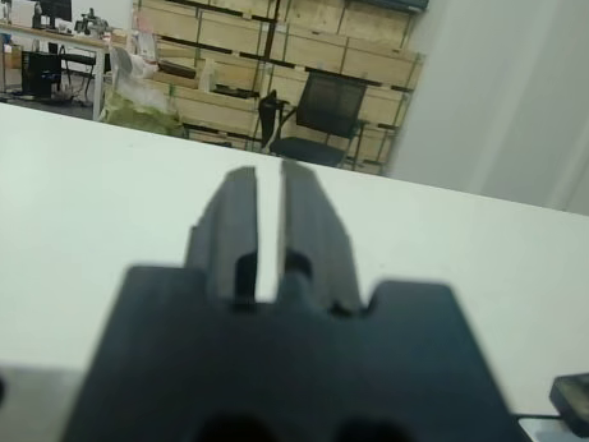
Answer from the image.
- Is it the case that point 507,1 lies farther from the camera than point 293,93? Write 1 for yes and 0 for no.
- 0
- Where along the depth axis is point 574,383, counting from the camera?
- 0.6 feet.
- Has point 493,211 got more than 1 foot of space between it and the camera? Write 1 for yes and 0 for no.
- 1
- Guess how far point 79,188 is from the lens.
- 1.3 feet.
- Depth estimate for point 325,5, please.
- 9.2 feet.
